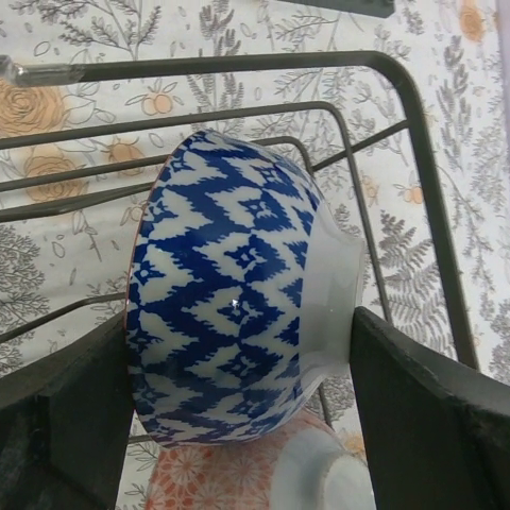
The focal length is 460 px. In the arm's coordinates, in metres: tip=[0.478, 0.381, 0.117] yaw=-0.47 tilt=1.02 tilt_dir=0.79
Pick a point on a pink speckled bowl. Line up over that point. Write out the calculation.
Pink speckled bowl: at (218, 480)
Spot straight below the gripper: (245, 316)
Gap right in the image ≈ 0.001 m
Gap up in the image ≈ -0.061 m
Image right, in the arm's axes = (cos(yaw), sin(yaw)) = (cos(-0.47), sin(-0.47)) = (0.892, -0.453)
Image up, in the arm's axes = (-sin(yaw), cos(yaw)) = (0.453, 0.892)
Move = gap right × image right + gap up × image up = 0.001 × (0.892, -0.453) + (-0.061) × (0.453, 0.892) = (-0.027, -0.055) m
Goal = tip + move = (0.478, 0.381) + (-0.027, -0.055) = (0.451, 0.326) m
Distance to move = √((-0.027)² + (-0.055)²) = 0.061 m
Lined up already (within 0.02 m)? 0.061 ≥ 0.02, so no
